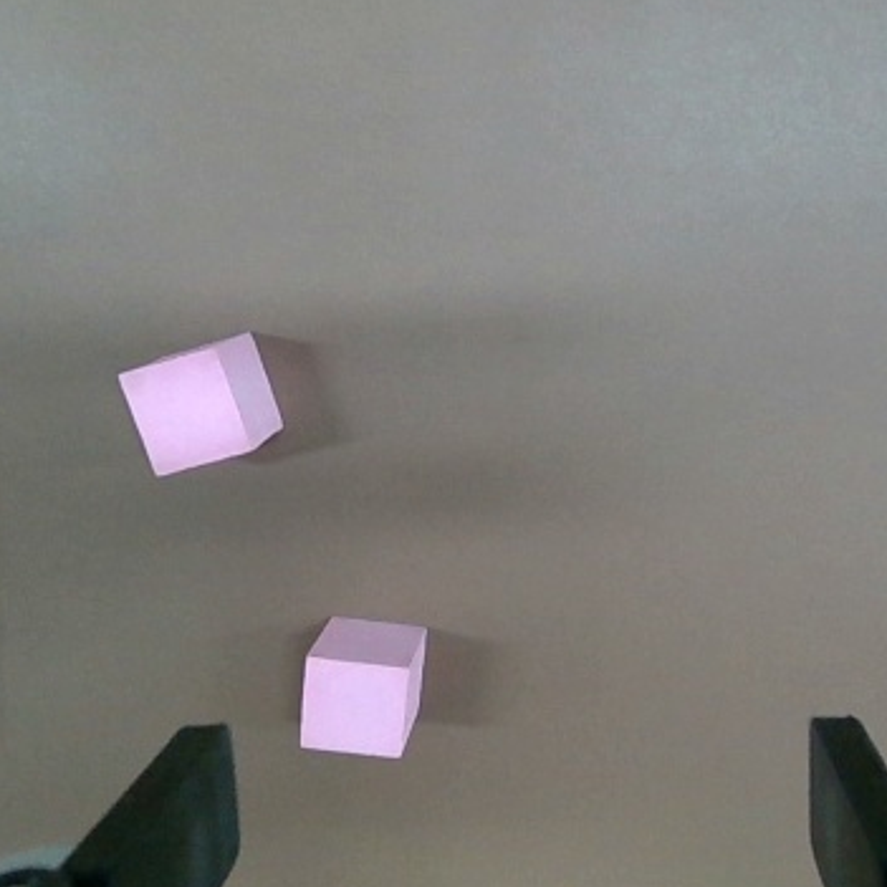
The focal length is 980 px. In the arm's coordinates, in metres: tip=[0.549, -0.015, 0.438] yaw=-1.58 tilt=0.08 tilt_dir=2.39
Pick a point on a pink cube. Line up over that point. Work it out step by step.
Pink cube: pixel (362, 670)
Going straight down, the gripper lands at: (602, 350)
Gap right in the picture ≈ -0.142 m
Gap up in the picture ≈ -0.182 m
Picture right, in the arm's axes = (cos(yaw), sin(yaw)) = (cos(-1.58), sin(-1.58)) = (-0.009, -1.000)
Picture up, in the arm's axes = (-sin(yaw), cos(yaw)) = (1.000, -0.009)
Move = gap right × picture right + gap up × picture up = -0.142 × (-0.009, -1.000) + (-0.182) × (1.000, -0.009) = (-0.181, 0.144) m
Goal = tip + move = (0.549, -0.015) + (-0.181, 0.144) = (0.368, 0.129) m
Distance to move = √((-0.181)² + 0.144²) = 0.231 m
Lined up before the move (within 0.02 m)? 0.231 ≥ 0.02, so no
